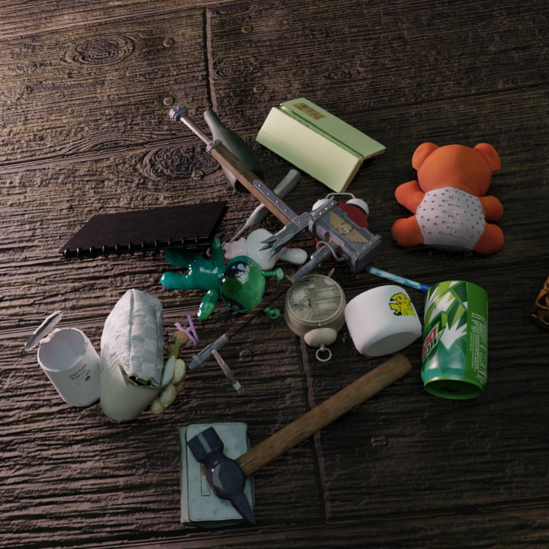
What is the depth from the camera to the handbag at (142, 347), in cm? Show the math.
Opposite edges: (132, 288), (132, 420)
Real size across the view ≈ 18.6 cm
Apparent size = 420 - 288 = 132 px
Focal length ≈ 700 px
Distance from the camera = focal length × real size / apparent size = 700 × 18.6 / 132 = 98.6 cm
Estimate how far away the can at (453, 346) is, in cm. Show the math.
Opposite edges: (454, 280), (453, 399)
Real size across the view ≈ 16.0 cm
Apparent size = √((454 - 453)² + (399 - 280)²) = 119 px
Distance from the camera = focal length × real size / apparent size = 700 × 16.0 / 119 = 94.1 cm
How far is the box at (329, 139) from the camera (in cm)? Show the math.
Opposite edges: (269, 111), (358, 169)
Real size across the view ≈ 17.7 cm
Apparent size = √((358 - 269)² + (169 - 111)²) = 106 px
Distance from the camera = focal length × real size / apparent size = 700 × 17.7 / 106 = 116.9 cm
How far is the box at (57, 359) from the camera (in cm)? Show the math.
Opposite edges: (39, 325), (99, 400)
Real size across the view ≈ 13.3 cm
Apparent size = √((99 - 39)² + (400 - 325)²) = 96 px
Distance from the camera = focal length × real size / apparent size = 700 × 13.3 / 96 = 97.0 cm
